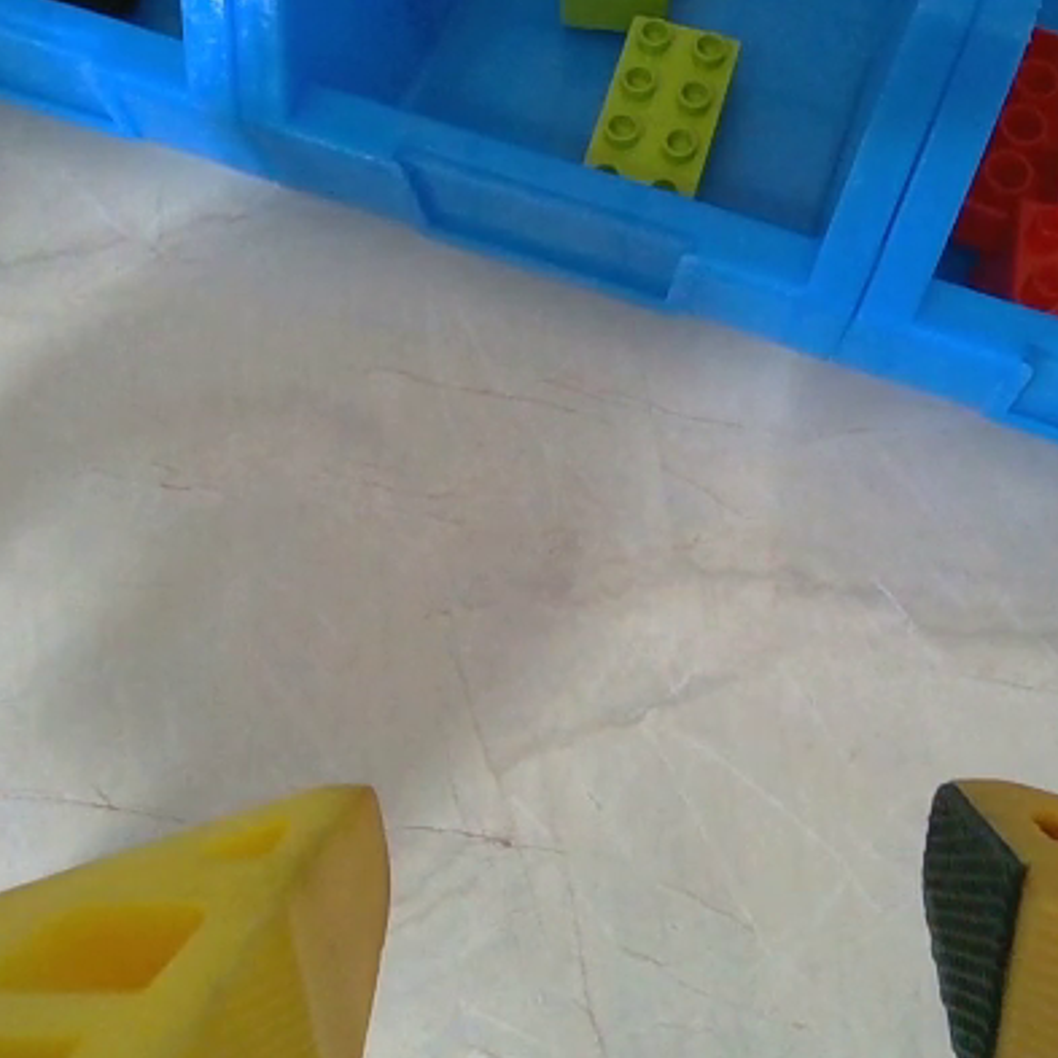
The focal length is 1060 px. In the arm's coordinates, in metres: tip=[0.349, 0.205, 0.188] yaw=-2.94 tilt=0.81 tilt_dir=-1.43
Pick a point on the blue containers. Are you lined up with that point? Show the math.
Blue containers: pixel (550, 224)
Going straight down, the gripper lands at: (617, 835)
Error right in the image ≈ -0.016 m
Error up in the image ≈ 0.136 m
Image right, in the arm's axes = (cos(yaw), sin(yaw)) = (cos(-2.94), sin(-2.94)) = (-0.980, -0.200)
Image up, in the arm's axes = (-sin(yaw), cos(yaw)) = (0.200, -0.980)
Move = error right * image right + error up * image up = -0.016 * (-0.980, -0.200) + 0.136 * (0.200, -0.980) = (0.043, -0.130) m
New position = tip + move = (0.349, 0.205) + (0.043, -0.130) = (0.392, 0.075) m
Length of the move = sqrt(0.043^2 + (-0.130)^2) = 0.137 m
Lined up (within 0.02 m)? 0.137 >= 0.02, so no
